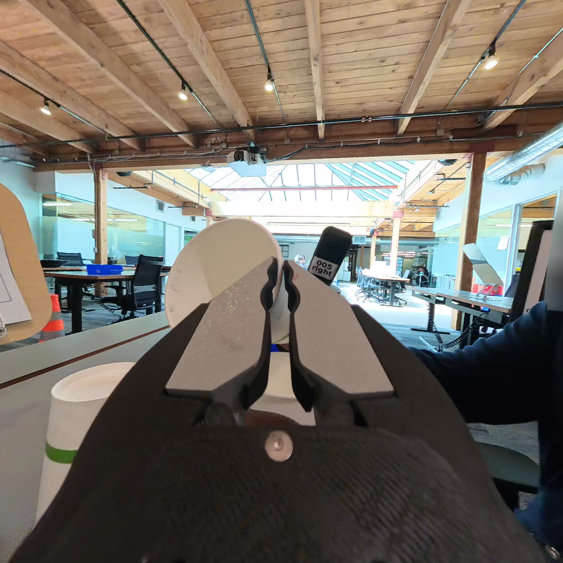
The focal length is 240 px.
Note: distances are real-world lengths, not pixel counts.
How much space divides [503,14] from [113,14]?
3.90 meters

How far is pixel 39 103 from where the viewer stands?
3.91 m

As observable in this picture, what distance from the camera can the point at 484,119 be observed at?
3440 mm

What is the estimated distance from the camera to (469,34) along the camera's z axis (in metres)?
2.47

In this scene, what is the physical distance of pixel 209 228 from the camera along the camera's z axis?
164 millimetres

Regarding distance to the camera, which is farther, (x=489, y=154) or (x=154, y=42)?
(x=489, y=154)

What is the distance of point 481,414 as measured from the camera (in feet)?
1.21

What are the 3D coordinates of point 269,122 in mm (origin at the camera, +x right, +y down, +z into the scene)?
(-218, -2791, 4136)

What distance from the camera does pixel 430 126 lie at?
3.76 meters

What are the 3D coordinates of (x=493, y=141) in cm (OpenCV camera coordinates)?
(318.0, -210.0, 353.5)

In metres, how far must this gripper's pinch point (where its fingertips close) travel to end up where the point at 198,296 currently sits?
0.06

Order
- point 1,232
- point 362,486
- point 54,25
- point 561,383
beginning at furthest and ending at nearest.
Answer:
point 54,25
point 1,232
point 561,383
point 362,486

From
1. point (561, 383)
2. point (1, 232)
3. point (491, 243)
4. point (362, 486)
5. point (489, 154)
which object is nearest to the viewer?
point (362, 486)

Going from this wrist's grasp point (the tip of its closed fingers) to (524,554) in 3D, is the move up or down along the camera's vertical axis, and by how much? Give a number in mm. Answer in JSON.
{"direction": "down", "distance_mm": 61}

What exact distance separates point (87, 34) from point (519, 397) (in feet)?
14.48

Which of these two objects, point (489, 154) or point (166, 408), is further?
point (489, 154)

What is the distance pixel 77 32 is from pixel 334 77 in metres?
2.93

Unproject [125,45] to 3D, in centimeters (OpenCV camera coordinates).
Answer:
(-185.4, -281.0, 281.0)

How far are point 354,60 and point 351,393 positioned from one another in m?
3.99

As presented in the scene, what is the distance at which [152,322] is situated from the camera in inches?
29.86

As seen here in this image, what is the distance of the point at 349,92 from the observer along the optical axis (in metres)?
3.38

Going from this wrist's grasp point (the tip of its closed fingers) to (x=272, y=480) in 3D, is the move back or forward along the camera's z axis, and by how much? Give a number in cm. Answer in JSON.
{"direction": "back", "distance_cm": 10.8}

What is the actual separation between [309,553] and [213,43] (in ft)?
13.07

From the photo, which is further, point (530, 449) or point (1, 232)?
point (530, 449)

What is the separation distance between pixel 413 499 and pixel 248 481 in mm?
30

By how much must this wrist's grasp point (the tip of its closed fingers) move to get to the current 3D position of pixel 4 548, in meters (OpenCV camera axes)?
(-0.193, 0.201, 0.012)

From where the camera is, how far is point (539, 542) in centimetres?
24.8
